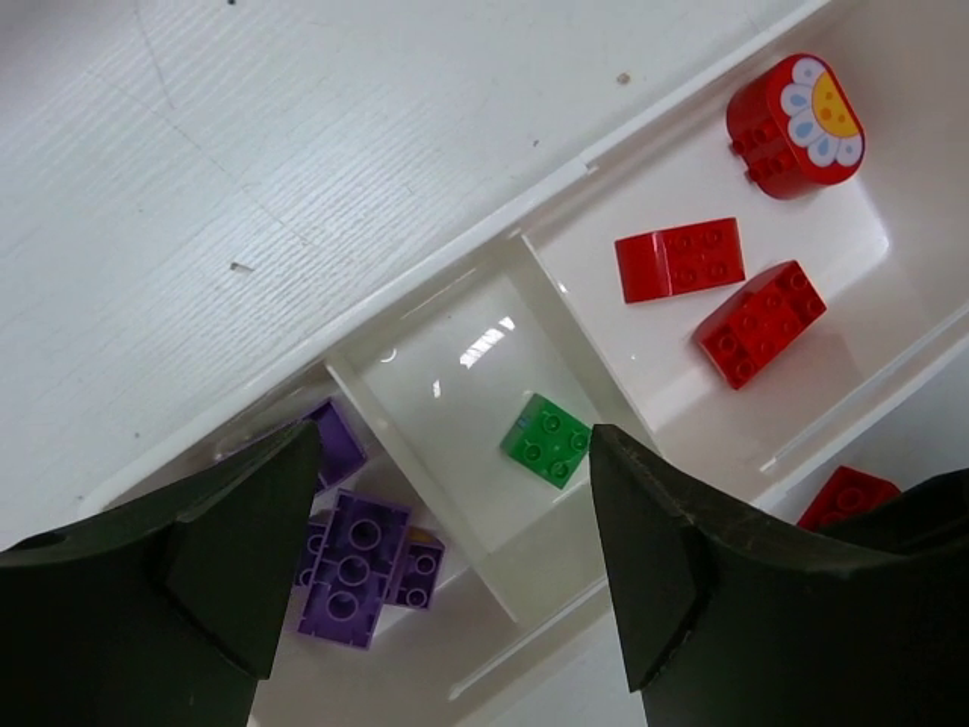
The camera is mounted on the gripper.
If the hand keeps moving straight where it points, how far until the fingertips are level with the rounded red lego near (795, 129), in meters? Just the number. 0.177
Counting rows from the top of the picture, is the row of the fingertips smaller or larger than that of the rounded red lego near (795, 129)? larger
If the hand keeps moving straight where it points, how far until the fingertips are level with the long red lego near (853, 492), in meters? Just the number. 0.066
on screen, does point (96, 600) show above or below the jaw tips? below
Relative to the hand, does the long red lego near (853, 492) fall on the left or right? right
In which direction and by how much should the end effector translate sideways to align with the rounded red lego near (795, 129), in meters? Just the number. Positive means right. +0.153
